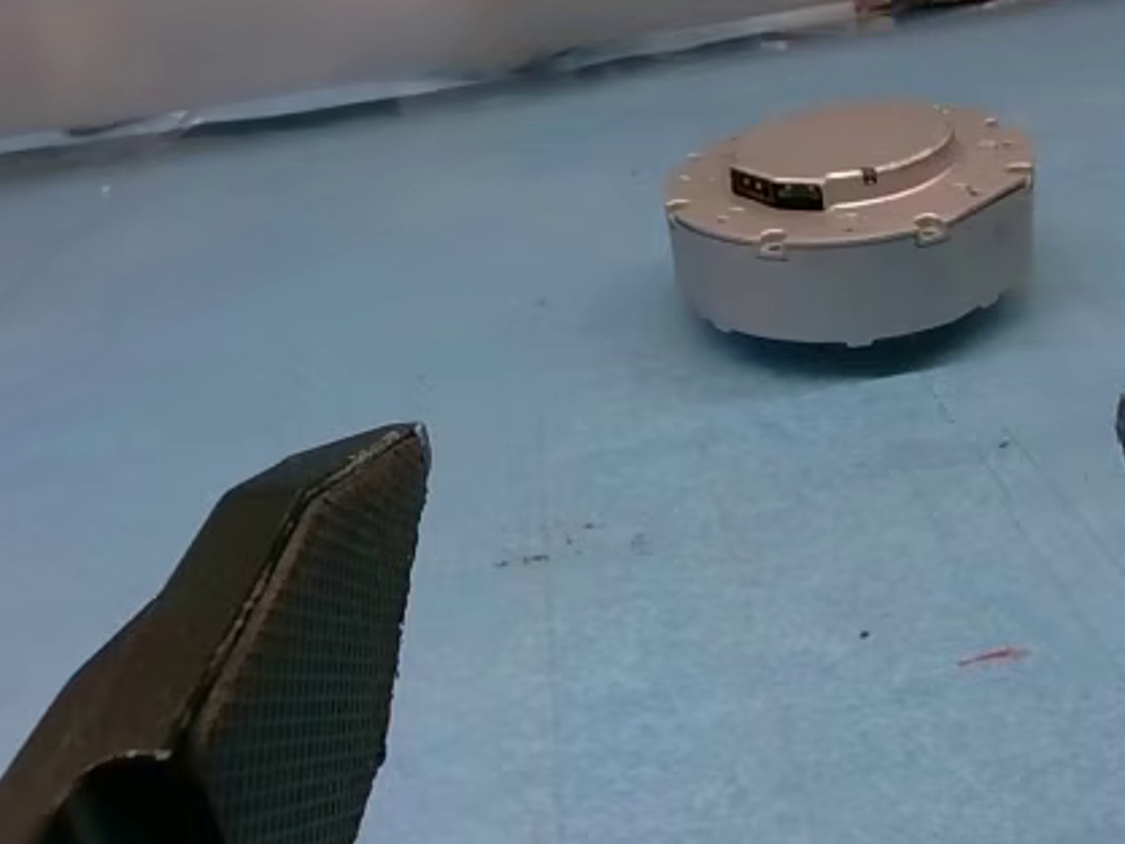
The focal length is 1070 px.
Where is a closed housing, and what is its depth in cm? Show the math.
Pixel: (851, 273)
Edge pixels: (667, 223), (1031, 223)
Apparent span = 1031 - 667 = 364 px
Actual span: about 9.2 cm
Depth = focal length * actual span / apparent span = 1070 * 9.2 / 364 = 27.0 cm
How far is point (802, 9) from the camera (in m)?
0.58
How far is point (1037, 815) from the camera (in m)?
0.15
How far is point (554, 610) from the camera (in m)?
0.20
